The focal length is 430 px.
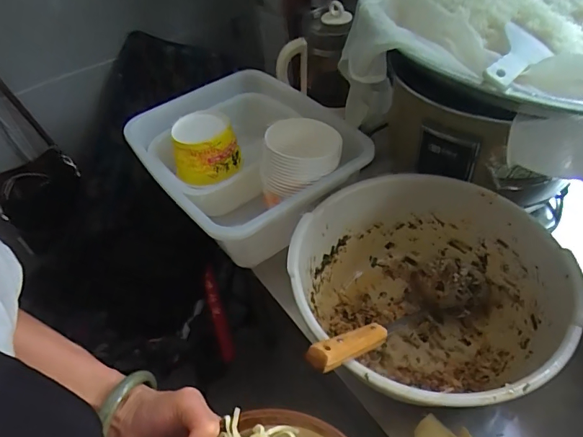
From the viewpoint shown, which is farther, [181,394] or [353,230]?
[353,230]

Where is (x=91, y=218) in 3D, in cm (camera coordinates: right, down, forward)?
(-61.2, -0.1, 131.7)

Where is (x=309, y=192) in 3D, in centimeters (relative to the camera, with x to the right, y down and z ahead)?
(2.6, -3.8, 63.2)

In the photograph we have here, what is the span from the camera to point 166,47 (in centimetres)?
112.9

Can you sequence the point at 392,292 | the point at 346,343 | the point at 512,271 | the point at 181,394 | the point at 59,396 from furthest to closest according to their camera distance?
the point at 392,292, the point at 512,271, the point at 346,343, the point at 181,394, the point at 59,396

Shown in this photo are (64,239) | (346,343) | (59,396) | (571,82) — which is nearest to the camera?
(59,396)

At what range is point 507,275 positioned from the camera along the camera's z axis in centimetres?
59.3

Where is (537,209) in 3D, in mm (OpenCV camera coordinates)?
(422, -16, 740)

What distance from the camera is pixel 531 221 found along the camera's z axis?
0.551 meters

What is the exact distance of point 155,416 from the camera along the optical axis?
34.4 cm

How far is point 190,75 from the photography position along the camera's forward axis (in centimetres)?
117.1

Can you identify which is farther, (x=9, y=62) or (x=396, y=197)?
(x=9, y=62)

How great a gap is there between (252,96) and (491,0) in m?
0.457

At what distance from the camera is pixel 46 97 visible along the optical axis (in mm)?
1225

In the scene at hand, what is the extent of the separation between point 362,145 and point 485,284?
0.274m

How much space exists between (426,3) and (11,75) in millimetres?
1113

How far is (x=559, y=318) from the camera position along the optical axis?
0.473 meters

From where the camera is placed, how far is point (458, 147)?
1.953 feet

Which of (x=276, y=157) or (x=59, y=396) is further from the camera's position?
(x=276, y=157)

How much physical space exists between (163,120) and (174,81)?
0.499 m

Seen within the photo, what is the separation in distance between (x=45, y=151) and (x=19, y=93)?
16.5 cm

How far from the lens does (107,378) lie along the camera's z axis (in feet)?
1.240

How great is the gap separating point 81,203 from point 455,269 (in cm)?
111.3
